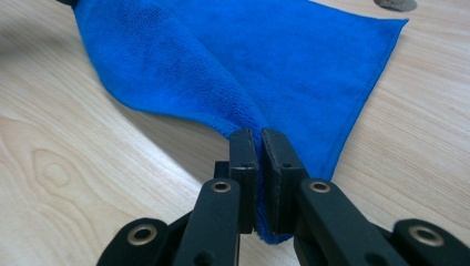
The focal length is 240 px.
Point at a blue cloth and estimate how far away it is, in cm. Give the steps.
Position in the image: (232, 64)
Opposite edges: (84, 43), (364, 99)
Apparent size = √((364 − 84)² + (99 − 43)²) = 286 px
Real size ≈ 25.3 cm
Depth = focal length × real size / apparent size = 240 × 25.3 / 286 = 21.2 cm
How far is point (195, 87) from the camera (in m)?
0.168
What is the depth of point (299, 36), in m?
0.253
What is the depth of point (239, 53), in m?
0.238
